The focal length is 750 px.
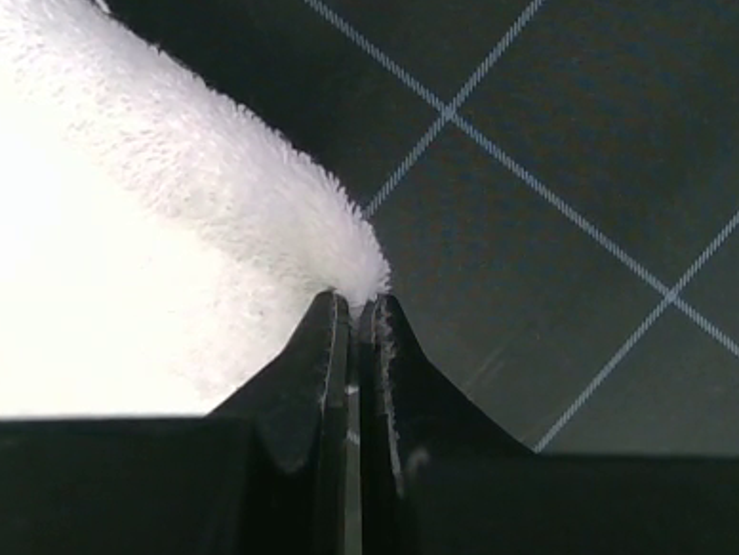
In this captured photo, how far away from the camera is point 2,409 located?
0.663 feet

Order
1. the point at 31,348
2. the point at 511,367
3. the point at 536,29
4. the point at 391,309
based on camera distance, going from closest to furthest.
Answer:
the point at 391,309, the point at 31,348, the point at 536,29, the point at 511,367

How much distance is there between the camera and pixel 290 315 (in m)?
0.153

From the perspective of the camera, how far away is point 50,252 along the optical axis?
164mm

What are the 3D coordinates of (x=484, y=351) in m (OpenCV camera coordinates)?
(0.040, 0.026, 0.263)

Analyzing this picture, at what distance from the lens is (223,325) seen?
161 millimetres

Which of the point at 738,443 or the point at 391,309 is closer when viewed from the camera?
the point at 391,309

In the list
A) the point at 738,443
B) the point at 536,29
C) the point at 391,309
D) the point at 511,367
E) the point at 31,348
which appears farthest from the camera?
the point at 738,443

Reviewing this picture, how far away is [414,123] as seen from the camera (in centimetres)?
23.7

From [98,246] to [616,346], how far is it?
18.5 cm

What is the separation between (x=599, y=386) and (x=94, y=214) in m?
0.191

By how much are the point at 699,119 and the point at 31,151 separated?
20.7 cm

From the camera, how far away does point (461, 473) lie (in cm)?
3.4

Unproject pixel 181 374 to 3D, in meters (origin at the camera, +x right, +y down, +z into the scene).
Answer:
(-0.044, 0.022, 0.175)

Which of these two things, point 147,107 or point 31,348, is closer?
point 147,107

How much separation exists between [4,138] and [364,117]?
115 millimetres

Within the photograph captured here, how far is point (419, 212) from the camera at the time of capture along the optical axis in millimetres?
246

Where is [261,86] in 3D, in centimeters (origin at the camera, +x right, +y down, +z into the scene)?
(-3.3, -5.9, 22.9)

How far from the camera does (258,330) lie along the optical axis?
0.522ft

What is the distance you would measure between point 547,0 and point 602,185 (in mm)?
64

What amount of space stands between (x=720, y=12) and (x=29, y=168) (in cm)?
21.4

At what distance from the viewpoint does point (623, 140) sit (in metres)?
0.246
